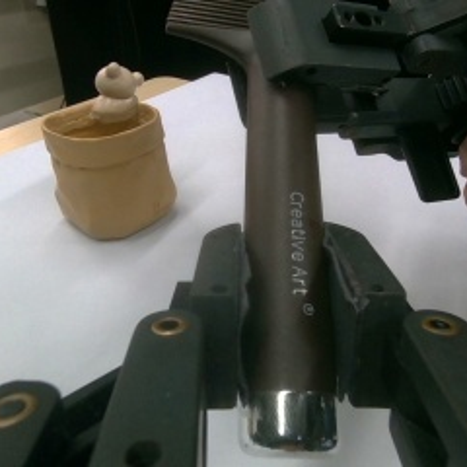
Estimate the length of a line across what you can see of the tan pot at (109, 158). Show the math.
True span: about 7.2 cm
Edge pixels: (57, 179), (165, 156)
Span in the image = sqrt((165 - 57)^2 + (179 - 156)^2) = 110 px
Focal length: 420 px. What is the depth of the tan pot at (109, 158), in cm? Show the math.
Depth = focal length * true span / span in the image = 420 * 7.2 / 110 = 27.5 cm
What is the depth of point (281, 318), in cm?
8.6
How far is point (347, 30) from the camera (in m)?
0.12
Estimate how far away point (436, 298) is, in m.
0.27
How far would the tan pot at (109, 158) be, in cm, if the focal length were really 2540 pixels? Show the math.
Depth = focal length * true span / span in the image = 2540 * 7.2 / 110 = 166.3 cm
